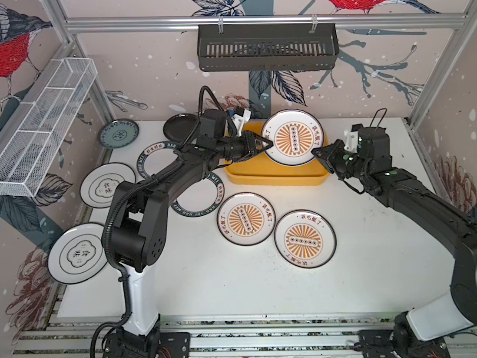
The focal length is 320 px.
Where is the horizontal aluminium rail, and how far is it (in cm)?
(201, 20), 96.6 cm
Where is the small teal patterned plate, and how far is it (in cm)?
(120, 132), 120.3 cm
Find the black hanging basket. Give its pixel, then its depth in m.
(233, 50), 1.075 m
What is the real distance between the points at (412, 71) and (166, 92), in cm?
86.9
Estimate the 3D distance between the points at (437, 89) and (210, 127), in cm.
86.5
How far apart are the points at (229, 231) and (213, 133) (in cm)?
33.7
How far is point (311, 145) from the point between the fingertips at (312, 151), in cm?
1.9
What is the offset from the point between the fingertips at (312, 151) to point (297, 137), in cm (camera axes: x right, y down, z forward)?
-3.7, -4.0, 2.7
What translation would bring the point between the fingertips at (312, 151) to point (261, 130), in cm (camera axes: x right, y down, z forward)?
-13.8, -6.0, 3.3
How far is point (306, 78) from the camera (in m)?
1.13
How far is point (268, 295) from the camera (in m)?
0.83
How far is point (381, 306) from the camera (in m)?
0.82
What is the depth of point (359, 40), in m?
1.02
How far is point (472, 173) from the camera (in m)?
0.94
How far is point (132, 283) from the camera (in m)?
0.56
